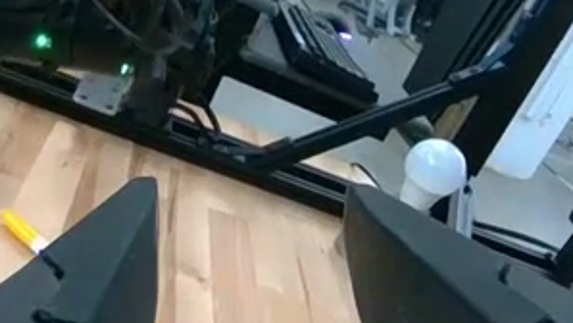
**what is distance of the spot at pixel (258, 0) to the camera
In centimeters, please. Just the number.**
98.4

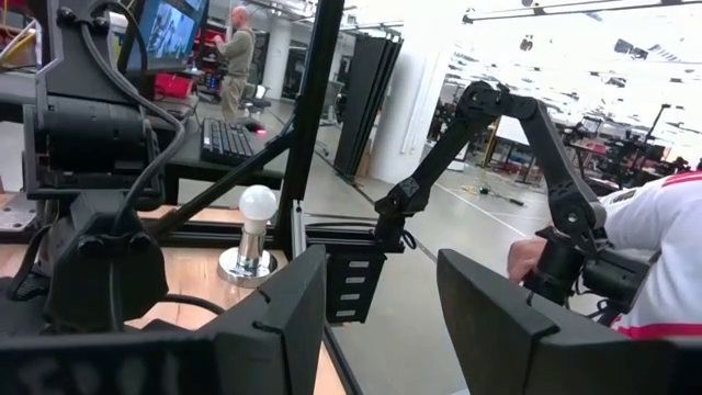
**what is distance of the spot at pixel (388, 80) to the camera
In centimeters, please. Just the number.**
387.9

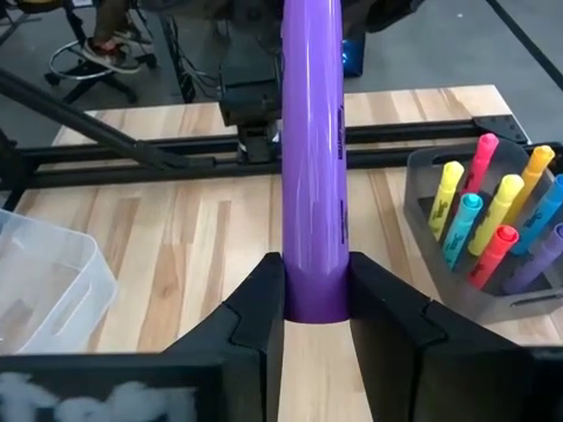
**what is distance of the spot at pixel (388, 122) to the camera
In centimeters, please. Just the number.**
61.0

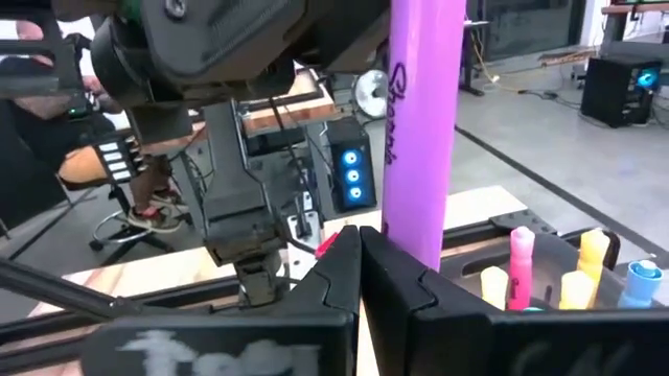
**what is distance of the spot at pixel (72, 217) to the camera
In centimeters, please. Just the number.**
270.0

